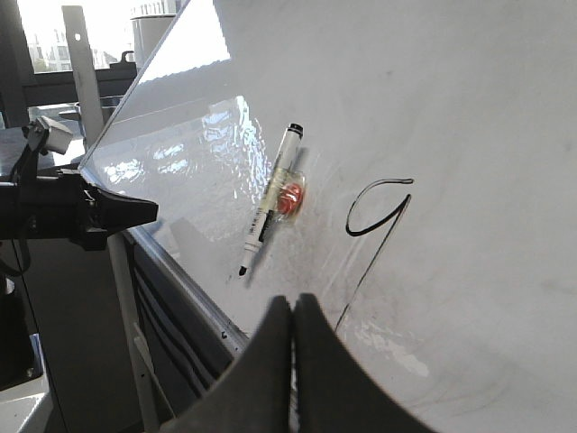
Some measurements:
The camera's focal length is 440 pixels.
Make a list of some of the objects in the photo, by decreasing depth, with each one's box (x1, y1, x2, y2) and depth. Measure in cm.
white marker: [239, 124, 303, 276], 38.1 cm
red wrapped candy: [277, 183, 303, 215], 37.8 cm

